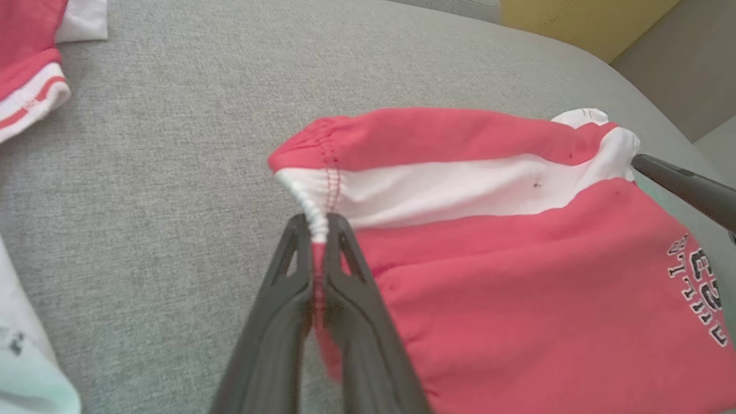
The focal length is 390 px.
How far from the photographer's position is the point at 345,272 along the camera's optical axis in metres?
0.085

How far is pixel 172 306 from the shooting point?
12.5cm

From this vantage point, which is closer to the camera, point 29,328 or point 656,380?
point 29,328

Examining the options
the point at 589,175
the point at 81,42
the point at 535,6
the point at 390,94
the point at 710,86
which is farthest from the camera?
the point at 710,86

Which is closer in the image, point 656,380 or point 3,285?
point 3,285

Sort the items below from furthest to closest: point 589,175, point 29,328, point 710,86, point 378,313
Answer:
point 710,86, point 589,175, point 29,328, point 378,313

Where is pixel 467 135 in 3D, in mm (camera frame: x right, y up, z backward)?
(39, 29, -160)

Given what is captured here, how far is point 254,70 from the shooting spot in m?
0.210

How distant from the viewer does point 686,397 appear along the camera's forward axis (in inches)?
7.12

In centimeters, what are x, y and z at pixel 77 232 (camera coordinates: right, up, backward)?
(-10.0, -0.9, -12.1)

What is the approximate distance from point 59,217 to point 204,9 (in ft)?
0.537

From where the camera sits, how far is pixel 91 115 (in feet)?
0.479

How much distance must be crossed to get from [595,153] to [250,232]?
0.186 meters

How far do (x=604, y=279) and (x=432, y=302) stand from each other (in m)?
0.094

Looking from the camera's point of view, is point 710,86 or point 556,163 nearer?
point 556,163

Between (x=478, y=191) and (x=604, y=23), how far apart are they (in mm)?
792

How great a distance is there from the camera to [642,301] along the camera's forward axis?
7.54 inches

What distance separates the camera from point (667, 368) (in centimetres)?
18.3

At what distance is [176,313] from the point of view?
0.125 meters

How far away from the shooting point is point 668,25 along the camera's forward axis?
80.8cm

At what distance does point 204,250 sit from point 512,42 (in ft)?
1.441

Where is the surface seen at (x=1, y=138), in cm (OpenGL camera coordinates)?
(-12.3, 2.3, -11.2)

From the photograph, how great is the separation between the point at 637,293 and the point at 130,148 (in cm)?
23.3
